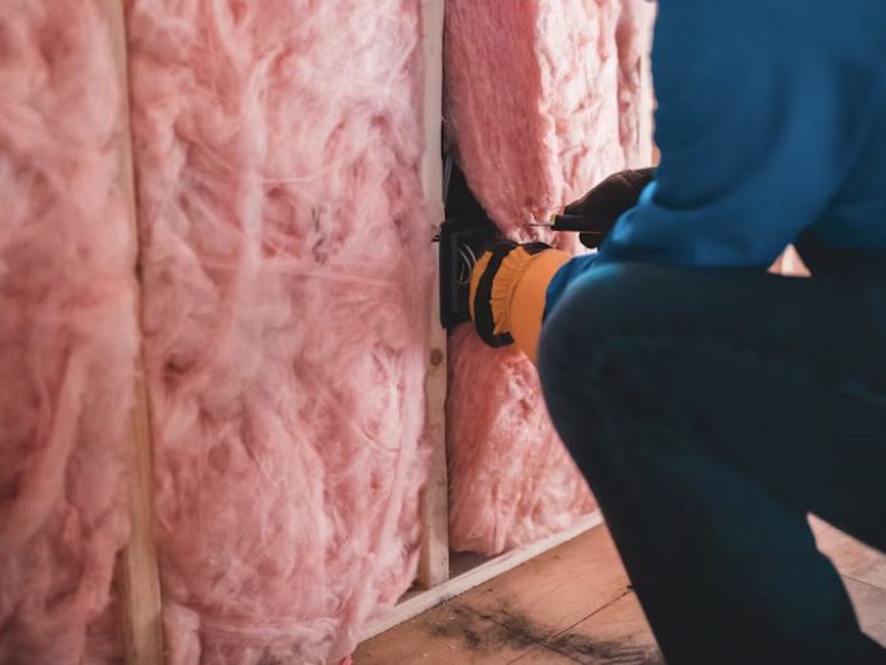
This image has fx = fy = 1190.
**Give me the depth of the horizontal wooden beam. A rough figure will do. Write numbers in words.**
Six feet.

